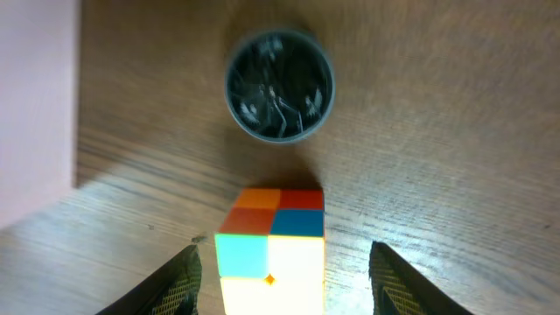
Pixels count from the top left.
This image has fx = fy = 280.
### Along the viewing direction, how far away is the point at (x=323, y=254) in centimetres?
Roughly 13.1 cm.

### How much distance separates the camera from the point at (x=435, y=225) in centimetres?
Roughly 16.6 cm.

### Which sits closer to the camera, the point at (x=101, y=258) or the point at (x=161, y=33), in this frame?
The point at (x=161, y=33).

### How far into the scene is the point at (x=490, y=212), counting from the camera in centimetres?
Roughly 15.9 cm.

